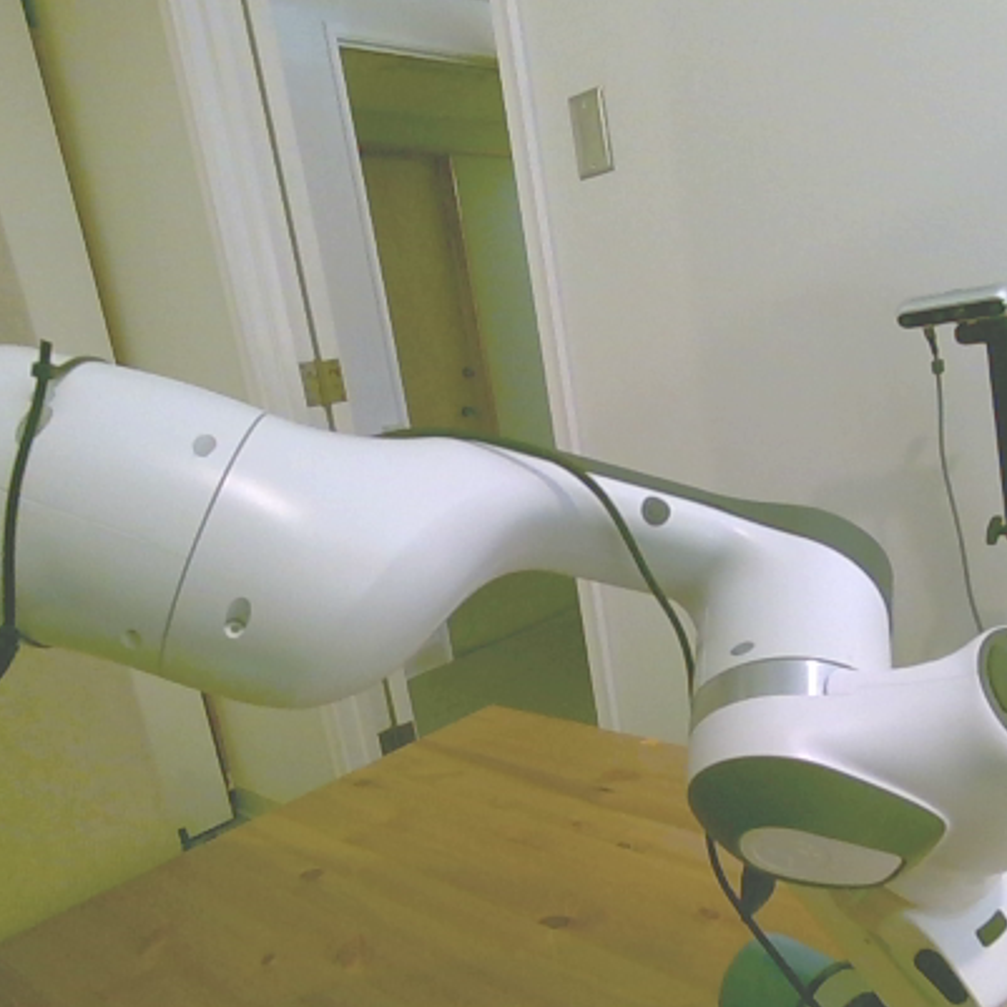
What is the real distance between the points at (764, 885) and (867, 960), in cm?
9.2
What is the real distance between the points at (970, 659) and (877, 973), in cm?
24.2
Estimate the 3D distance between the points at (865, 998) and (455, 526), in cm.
40.0
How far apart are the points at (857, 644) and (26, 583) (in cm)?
32.1
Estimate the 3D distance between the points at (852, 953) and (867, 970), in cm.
1.2
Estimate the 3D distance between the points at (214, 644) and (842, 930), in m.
0.39
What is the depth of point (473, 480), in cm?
39.8
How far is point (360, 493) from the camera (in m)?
0.35
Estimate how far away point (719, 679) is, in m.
0.44
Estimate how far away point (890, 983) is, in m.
0.55
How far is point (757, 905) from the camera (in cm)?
65.4
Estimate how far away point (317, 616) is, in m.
0.34
